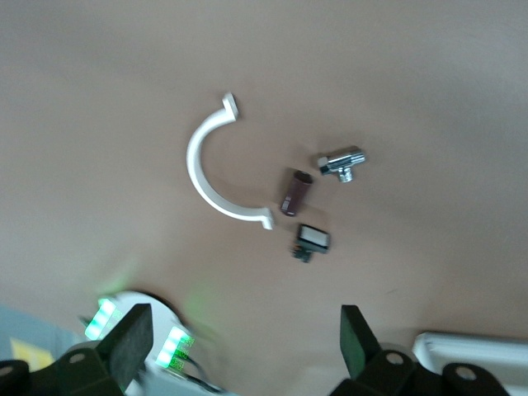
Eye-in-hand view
1. Which direction, left or right as seen in the image, should the white curved strip be nudged to get it closer to the metal fitting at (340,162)?
right
2. In a y-up frame laid over the photo, is the y component of the offset vector from the brown cylinder at (301,181) toward the white curved strip negative or positive?
positive
3. In image coordinates where x increases rightward, what sign, negative or positive, does the horizontal displacement from the white curved strip to the metal fitting have?
positive
4. Suppose the image is rotated 180 degrees. Which of the brown cylinder at (301,181) or the white curved strip would end up nearer the bottom edge?
the white curved strip
